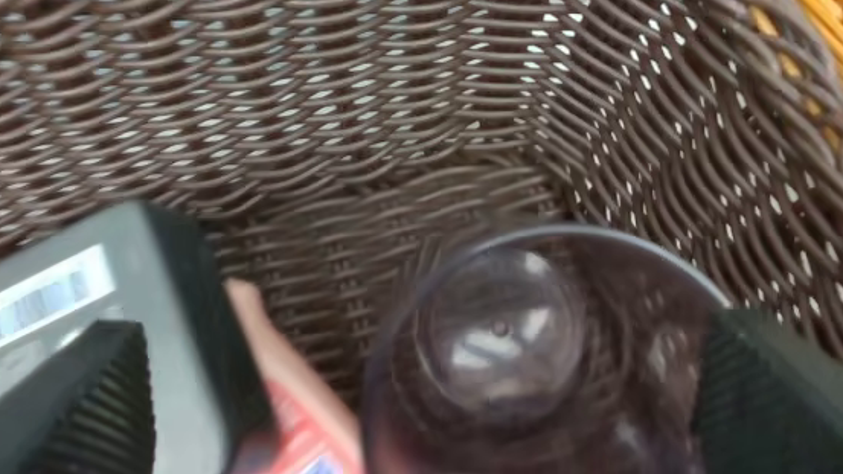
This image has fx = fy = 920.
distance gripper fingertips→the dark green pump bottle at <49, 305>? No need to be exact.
10 centimeters

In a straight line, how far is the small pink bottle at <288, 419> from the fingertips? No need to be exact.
10 centimeters

